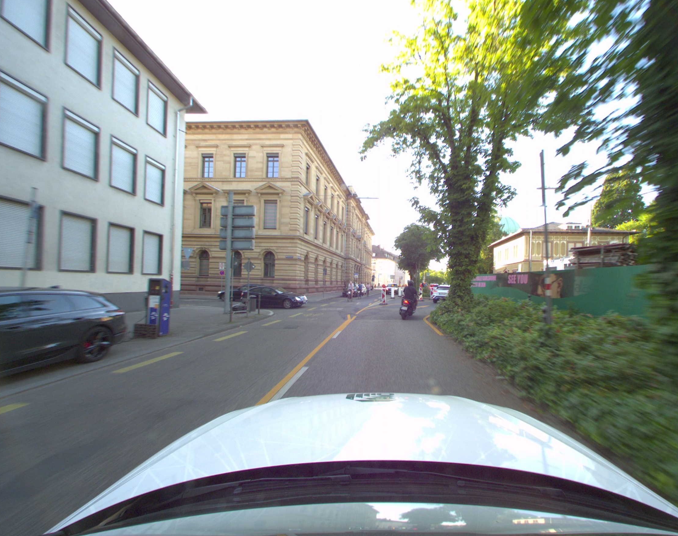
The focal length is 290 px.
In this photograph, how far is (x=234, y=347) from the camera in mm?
7601

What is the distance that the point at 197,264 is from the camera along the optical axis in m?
30.2

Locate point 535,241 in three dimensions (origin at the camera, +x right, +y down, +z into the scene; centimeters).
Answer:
(3091, -414, 4365)

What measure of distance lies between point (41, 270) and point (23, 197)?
2.20m

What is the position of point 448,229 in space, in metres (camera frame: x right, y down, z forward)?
(4.61, -1.57, 12.02)

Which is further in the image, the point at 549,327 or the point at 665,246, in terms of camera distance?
the point at 549,327

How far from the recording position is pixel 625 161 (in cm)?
248

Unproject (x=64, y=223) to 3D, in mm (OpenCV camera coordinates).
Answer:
(-9444, -1494, 11266)

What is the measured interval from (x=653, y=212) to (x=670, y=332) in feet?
3.39

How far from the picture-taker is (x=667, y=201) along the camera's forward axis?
2.30 meters

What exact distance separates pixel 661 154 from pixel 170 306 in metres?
11.0

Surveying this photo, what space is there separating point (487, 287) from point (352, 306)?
866 cm

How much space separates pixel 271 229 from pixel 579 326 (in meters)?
26.6

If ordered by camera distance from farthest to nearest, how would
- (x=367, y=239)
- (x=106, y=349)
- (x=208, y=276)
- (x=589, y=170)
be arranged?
(x=367, y=239) > (x=208, y=276) > (x=106, y=349) > (x=589, y=170)

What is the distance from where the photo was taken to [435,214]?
40.4 ft

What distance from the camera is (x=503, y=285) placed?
12.4 meters

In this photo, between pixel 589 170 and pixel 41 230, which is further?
pixel 41 230

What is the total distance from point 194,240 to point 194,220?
6.06 feet

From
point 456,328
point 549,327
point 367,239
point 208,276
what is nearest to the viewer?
point 549,327

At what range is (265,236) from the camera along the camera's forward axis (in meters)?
28.6

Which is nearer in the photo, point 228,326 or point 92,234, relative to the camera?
point 228,326

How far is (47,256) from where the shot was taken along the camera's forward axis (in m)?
10.6

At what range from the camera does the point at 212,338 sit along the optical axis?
9.17m
